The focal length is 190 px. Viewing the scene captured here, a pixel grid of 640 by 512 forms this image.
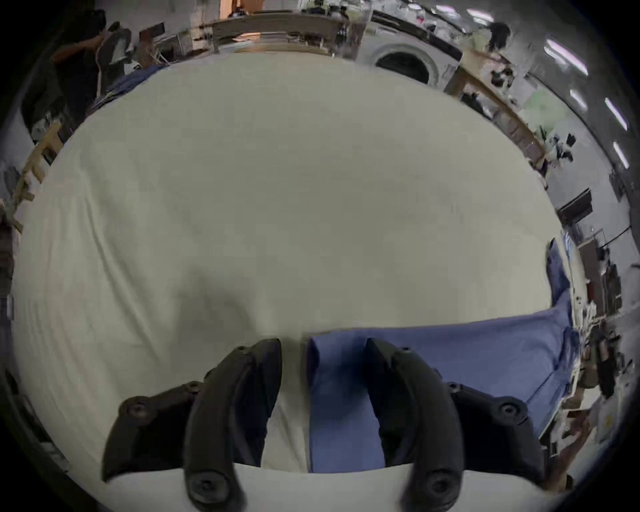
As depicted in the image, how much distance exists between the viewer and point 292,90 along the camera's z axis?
20.7cm

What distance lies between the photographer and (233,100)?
191 mm

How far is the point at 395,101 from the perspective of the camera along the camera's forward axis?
0.233m

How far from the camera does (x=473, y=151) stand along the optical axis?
0.225 m
